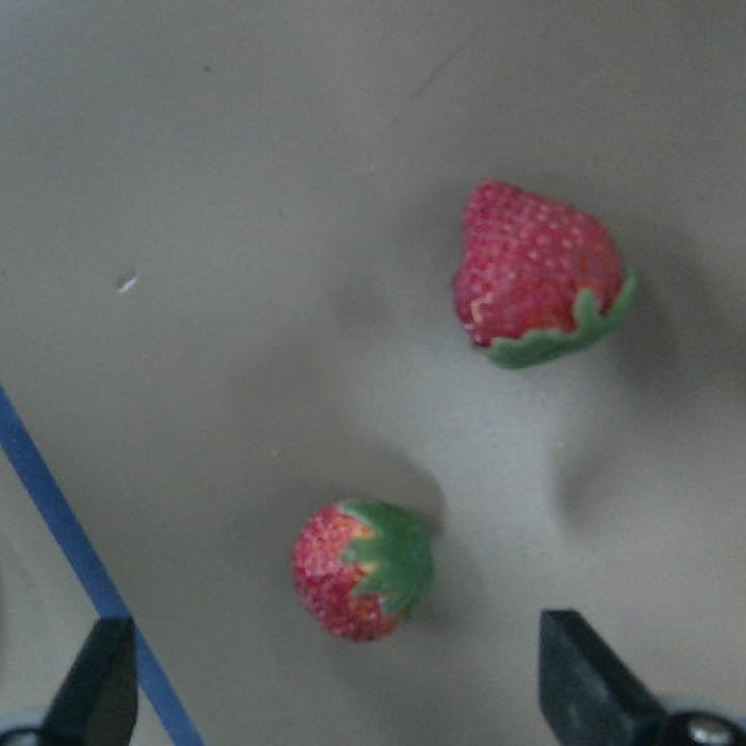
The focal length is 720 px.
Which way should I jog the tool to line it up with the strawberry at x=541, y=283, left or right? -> right
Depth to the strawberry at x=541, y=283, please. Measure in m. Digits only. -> 0.125
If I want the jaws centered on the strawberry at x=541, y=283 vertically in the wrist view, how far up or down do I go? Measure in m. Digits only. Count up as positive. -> 0.077
